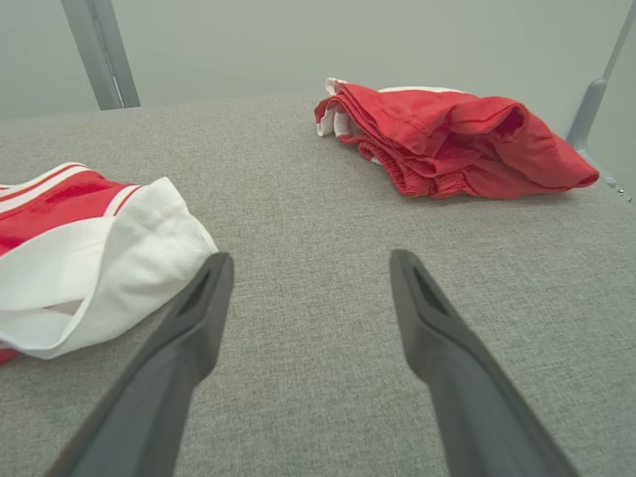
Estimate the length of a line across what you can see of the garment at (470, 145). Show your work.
Actual size ≈ 19.1 cm
Edges: (319, 132), (579, 155)
Apparent size = √((579 − 319)² + (155 − 132)²) = 261 px
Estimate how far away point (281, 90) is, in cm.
70.7
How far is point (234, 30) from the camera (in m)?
0.63
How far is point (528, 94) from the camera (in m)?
0.82
